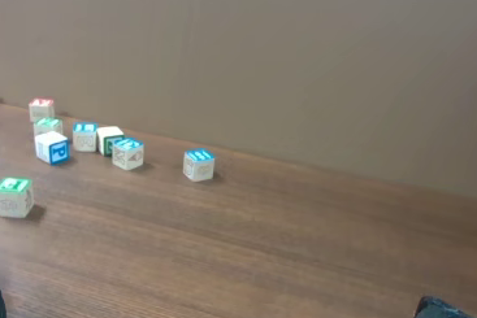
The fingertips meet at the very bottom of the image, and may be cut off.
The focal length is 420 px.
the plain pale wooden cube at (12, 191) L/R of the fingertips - Left
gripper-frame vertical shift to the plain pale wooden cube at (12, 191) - Down: 13 cm
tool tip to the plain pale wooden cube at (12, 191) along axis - 30 cm
